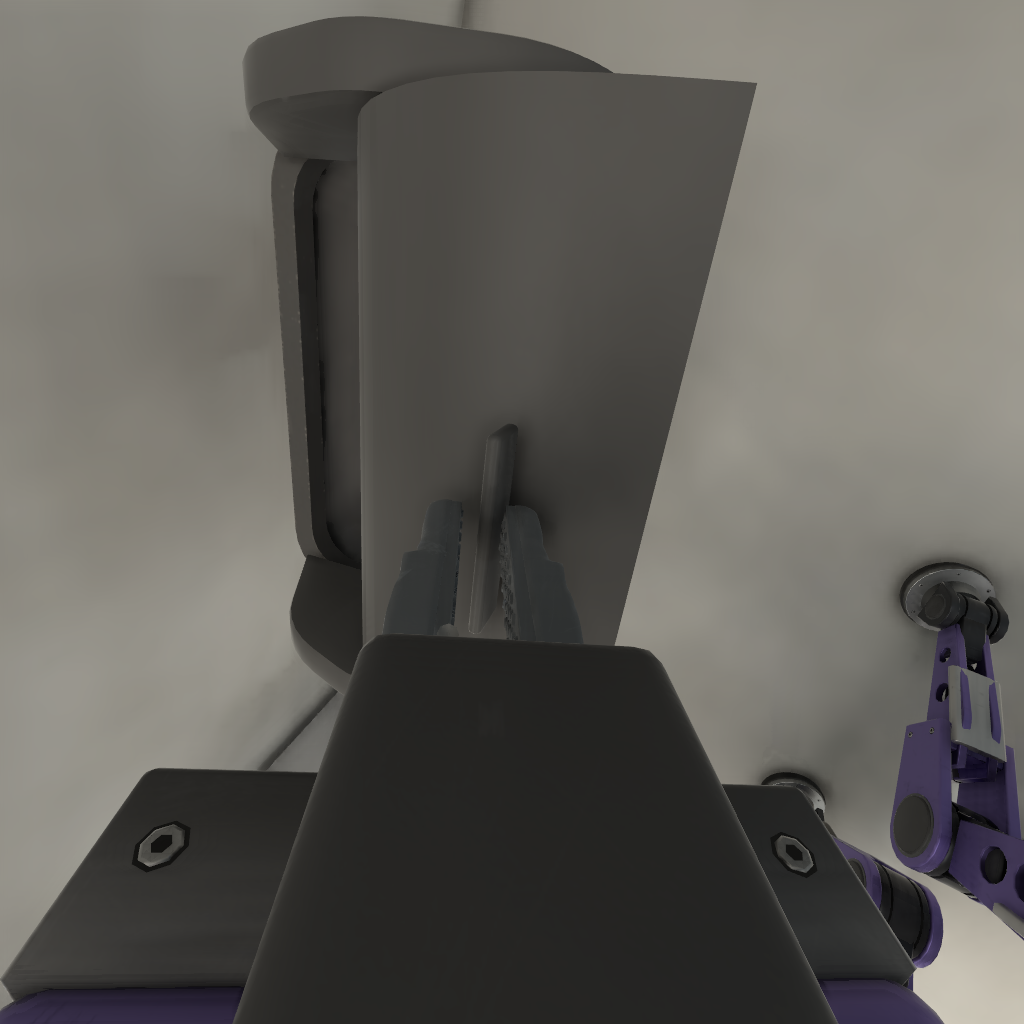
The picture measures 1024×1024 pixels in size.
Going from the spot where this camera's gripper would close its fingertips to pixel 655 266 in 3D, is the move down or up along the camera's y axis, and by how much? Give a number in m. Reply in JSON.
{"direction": "up", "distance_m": 0.073}

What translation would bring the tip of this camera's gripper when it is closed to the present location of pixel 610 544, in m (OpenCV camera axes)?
(0.045, 0.007, 0.003)

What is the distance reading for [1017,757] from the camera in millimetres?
668

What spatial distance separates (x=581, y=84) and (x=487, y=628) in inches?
6.88

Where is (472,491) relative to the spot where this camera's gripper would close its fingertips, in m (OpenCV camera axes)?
(-0.004, -0.012, 0.009)

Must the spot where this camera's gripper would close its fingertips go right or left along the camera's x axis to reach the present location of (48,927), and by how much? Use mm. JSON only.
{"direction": "left", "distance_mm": 29}

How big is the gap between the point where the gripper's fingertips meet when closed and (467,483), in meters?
0.018

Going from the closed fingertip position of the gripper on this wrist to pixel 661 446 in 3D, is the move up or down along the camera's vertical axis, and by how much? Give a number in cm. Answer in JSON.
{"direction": "up", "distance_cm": 2.5}

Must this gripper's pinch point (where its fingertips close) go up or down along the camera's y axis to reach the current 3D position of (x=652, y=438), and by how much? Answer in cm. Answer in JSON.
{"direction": "up", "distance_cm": 2.8}

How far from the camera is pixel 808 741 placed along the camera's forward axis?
75.7cm

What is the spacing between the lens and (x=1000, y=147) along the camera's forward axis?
18.43 inches

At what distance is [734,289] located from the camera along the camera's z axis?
57.6 centimetres

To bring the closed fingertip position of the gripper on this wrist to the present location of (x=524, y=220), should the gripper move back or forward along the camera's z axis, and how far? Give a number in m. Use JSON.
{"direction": "back", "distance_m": 0.029}

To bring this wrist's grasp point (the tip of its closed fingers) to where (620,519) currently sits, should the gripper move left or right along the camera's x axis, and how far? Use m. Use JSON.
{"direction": "right", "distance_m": 0.048}

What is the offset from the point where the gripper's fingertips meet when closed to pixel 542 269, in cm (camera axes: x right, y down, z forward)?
(1.9, -7.6, -2.6)

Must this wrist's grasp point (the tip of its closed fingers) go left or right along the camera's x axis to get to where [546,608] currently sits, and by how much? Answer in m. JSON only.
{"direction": "right", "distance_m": 0.018}

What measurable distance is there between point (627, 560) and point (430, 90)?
0.513 feet

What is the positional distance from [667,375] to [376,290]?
11.1 centimetres

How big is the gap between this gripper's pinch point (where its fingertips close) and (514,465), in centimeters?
2.3

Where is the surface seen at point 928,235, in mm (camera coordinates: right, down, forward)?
(434, -288, 506)
